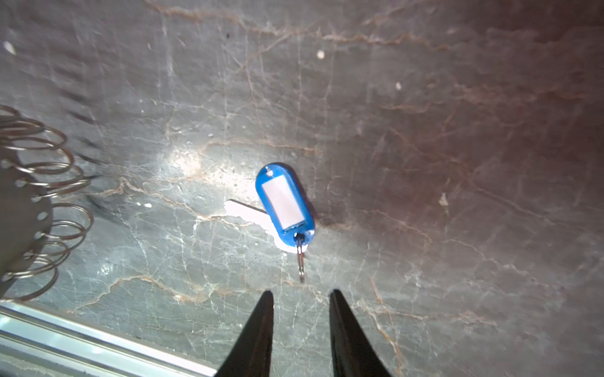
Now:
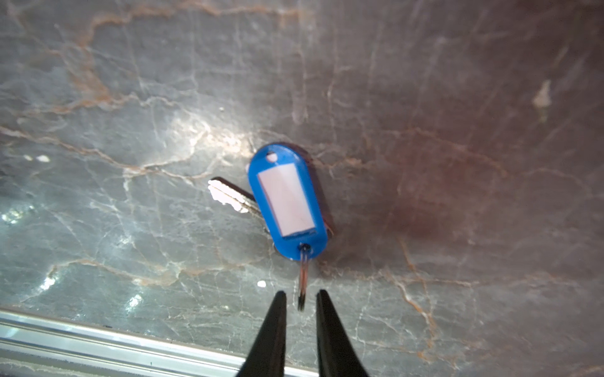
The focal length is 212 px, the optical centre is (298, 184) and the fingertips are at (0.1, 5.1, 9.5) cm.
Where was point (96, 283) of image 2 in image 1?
[145, 296]
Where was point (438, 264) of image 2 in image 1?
[397, 300]
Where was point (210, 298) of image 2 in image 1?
[230, 316]
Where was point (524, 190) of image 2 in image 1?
[445, 252]
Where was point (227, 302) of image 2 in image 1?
[242, 321]
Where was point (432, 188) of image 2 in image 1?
[388, 245]
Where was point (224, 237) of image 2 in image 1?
[251, 267]
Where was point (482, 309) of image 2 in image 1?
[434, 341]
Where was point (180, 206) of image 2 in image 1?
[226, 243]
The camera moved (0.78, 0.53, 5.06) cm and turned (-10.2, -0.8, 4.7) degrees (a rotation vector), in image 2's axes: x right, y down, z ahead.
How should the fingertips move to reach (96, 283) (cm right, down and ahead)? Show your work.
Same point in image 1: (145, 296)
Lens distortion: small
Without the rotation = (145, 296) rotated by (10.2, 0.8, -4.7) degrees = (168, 261)
Shift in x = 168 - 96 = 72 px
Pixels from centre = 168 - 298 = -130 px
Depth = (focal length × move right - pixels from centre × move ahead) / shift = (212 × 0.78 - (-130) × 5.06) / 72 = (165.36 - (-657.8)) / 72 = 823.16 / 72 = 11.4 cm
Right of the camera ≈ -10.9 cm
Down from the camera ≈ 5.0 cm
Offset = (right, down, depth) - fingertips = (-10.9, 5.0, 11.4) - (0.1, 5.1, 9.5) = (-11.0, -0.1, 1.9) cm
If I closed now, would that point be between the fingertips? no
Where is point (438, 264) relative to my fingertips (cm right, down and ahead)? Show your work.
Same point in image 1: (397, 300)
Lens distortion: small
Without the rotation = (397, 300) rotated by (10.2, 0.8, -4.7) degrees = (400, 248)
Shift in x = 400 - 438 = -38 px
Pixels from centre = 400 - 298 = 102 px
Depth = (focal length × move right - pixels from centre × move ahead) / shift = (212 × 0.78 - 102 × 5.06) / (-38) = (165.36 - 516.12) / (-38) = -350.76 / (-38) = 9.2 cm
Right of the camera ≈ 6.1 cm
Down from the camera ≈ 3.2 cm
Offset = (right, down, depth) - fingertips = (6.1, 3.2, 9.2) - (0.1, 5.1, 9.5) = (6.0, -1.9, -0.3) cm
If I closed now, would that point be between the fingertips? no
